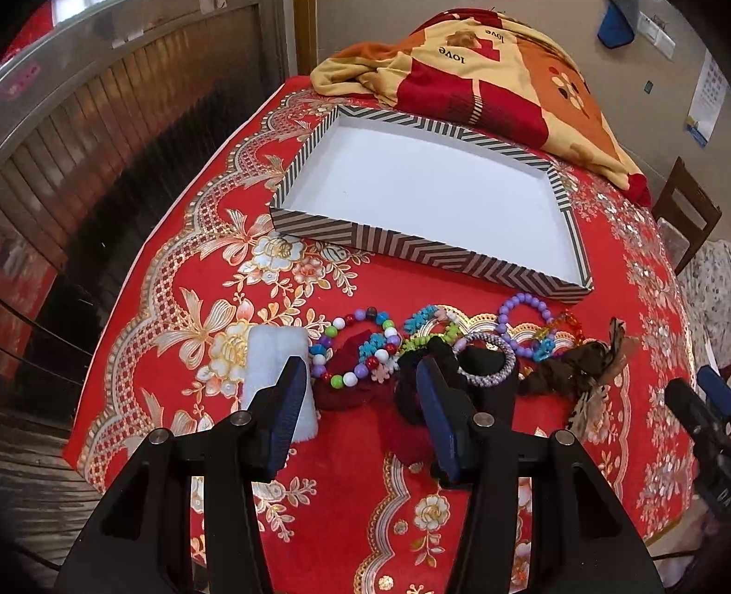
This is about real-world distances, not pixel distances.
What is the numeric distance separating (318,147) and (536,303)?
0.999 ft

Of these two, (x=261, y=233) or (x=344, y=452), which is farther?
(x=261, y=233)

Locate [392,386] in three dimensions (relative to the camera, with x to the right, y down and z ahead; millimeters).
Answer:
(19, 62, 190)

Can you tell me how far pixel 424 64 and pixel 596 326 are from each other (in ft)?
1.670

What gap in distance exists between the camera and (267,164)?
1.059ft

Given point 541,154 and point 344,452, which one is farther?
point 541,154

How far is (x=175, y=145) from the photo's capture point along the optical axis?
1.176 ft

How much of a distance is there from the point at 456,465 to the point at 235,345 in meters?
0.200

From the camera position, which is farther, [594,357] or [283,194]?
[283,194]

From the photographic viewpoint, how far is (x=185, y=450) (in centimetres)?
6.5

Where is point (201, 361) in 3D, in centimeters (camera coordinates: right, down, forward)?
(-13.7, 5.4, 20.7)

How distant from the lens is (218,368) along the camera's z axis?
0.206 m

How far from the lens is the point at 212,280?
0.793ft

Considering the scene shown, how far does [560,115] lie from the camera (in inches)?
14.99

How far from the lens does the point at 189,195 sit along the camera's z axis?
0.293 meters

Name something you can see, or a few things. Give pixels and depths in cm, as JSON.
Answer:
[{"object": "red counter", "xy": [595, 319], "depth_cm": 25.3}, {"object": "empty striped box", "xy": [317, 226], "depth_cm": 24.3}]

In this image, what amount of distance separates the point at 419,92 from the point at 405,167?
188mm

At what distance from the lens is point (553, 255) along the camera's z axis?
0.286 meters
